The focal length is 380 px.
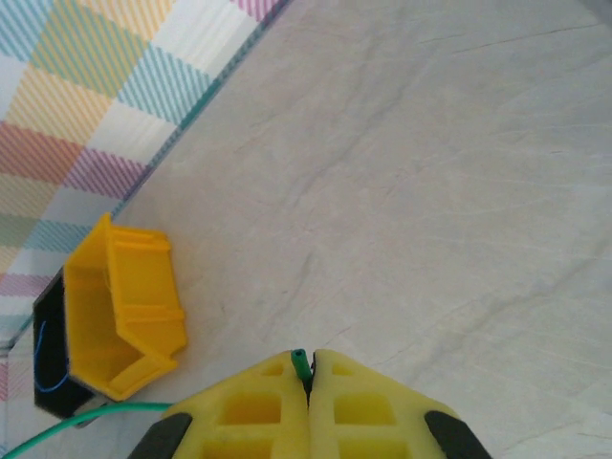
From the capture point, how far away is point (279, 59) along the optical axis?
1.256 ft

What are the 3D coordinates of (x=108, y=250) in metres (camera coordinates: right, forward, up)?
(-0.205, 0.397, -0.020)

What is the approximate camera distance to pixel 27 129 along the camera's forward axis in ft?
1.463

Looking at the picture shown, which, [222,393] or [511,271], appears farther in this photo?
[511,271]

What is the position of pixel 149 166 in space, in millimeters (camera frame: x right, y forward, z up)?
(-227, 560, 96)

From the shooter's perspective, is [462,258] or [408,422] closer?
[408,422]

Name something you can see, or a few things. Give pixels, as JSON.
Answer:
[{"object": "cable", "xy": [301, 363]}]

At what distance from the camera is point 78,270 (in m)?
0.471

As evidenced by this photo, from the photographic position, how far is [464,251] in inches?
9.44

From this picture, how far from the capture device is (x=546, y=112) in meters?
0.221

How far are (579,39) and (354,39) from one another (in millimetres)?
167

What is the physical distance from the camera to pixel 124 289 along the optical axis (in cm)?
38.5

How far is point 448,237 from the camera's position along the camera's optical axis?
247mm

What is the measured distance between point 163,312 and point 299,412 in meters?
0.369

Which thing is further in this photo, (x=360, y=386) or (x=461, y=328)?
(x=461, y=328)

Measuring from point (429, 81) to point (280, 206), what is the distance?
0.163m

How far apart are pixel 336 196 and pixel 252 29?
25.2 centimetres

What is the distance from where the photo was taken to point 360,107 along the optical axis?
30.8cm
